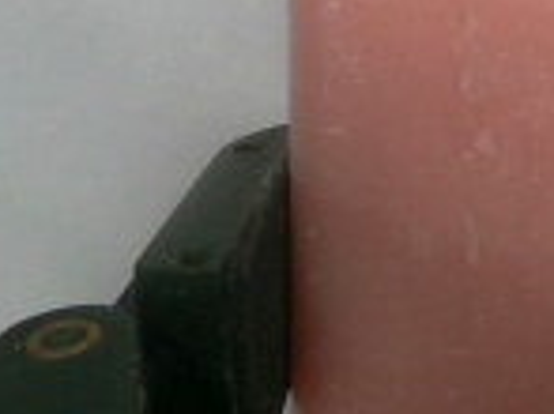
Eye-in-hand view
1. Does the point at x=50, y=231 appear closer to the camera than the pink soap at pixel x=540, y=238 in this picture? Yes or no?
No
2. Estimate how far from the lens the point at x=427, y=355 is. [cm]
8.0 cm
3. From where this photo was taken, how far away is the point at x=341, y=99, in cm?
8.0 cm
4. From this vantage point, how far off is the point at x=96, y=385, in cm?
6.7 cm
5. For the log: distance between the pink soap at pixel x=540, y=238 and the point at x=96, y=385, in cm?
4.0 cm
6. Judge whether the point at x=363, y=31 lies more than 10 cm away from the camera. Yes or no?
No
